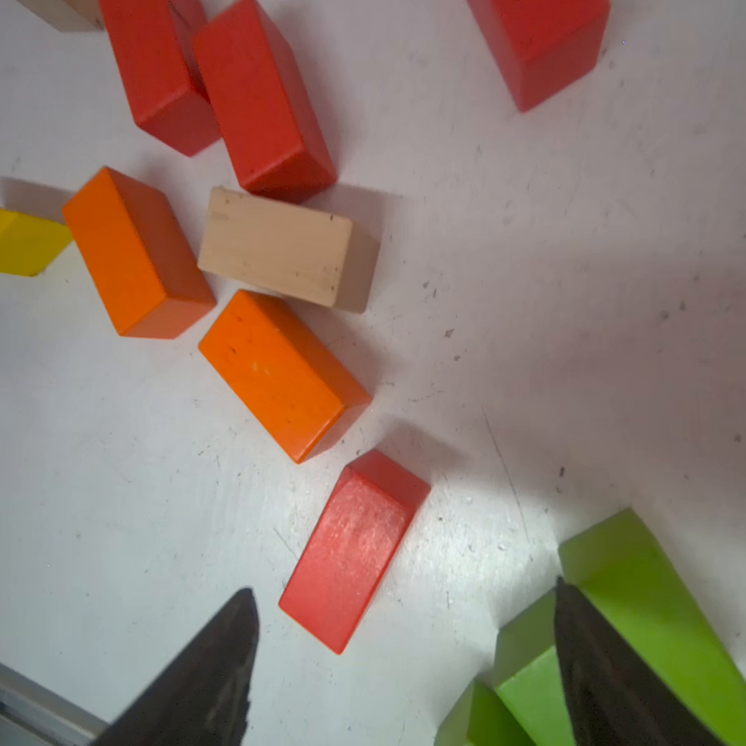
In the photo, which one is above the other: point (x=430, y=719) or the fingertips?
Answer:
the fingertips
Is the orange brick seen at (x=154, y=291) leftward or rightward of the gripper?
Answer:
left
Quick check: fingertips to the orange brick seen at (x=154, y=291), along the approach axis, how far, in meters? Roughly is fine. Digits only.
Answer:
0.10
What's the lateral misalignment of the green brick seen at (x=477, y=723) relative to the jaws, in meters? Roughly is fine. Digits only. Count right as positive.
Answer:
0.02
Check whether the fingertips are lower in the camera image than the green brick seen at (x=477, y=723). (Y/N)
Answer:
N
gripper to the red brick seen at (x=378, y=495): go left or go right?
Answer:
left
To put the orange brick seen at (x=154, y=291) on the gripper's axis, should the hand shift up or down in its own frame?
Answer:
up
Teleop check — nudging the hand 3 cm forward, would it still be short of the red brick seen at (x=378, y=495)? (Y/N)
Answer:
Y
